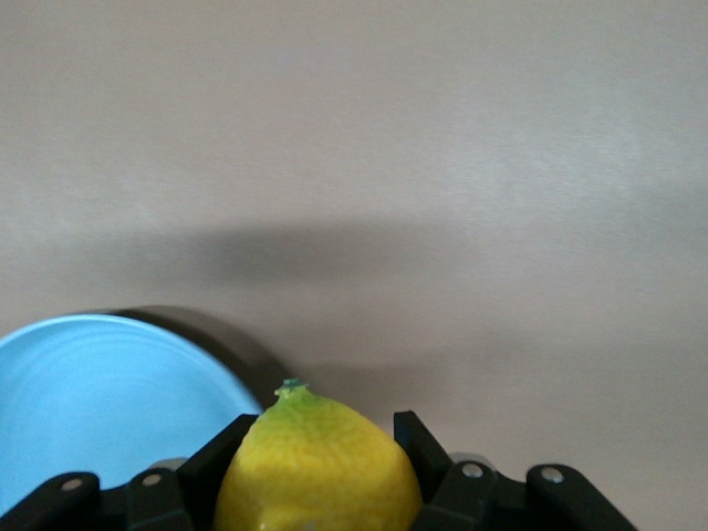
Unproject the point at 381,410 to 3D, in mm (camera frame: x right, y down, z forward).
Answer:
(13, 78, 233)

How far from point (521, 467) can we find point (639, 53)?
21.4cm

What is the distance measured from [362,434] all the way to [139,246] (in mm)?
174

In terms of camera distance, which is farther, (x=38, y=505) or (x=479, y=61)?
(x=479, y=61)

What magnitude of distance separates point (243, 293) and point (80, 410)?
0.397ft

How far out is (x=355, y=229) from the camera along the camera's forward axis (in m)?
0.222

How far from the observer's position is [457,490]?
0.099 m

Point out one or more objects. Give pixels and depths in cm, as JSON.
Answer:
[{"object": "blue plate", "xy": [105, 398], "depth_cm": 24.3}, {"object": "lemon", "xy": [315, 465], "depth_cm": 11.3}]

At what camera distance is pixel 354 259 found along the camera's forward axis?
224 millimetres

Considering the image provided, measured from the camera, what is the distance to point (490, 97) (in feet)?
0.679

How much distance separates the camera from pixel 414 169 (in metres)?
0.215

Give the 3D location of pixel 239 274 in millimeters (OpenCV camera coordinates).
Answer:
(-63, 4, 231)

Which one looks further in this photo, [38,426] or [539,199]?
[38,426]

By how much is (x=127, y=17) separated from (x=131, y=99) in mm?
41

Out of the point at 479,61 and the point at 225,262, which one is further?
the point at 225,262

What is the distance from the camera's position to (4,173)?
0.780 ft

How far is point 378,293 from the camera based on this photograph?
0.225 m

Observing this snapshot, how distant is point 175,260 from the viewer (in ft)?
0.766
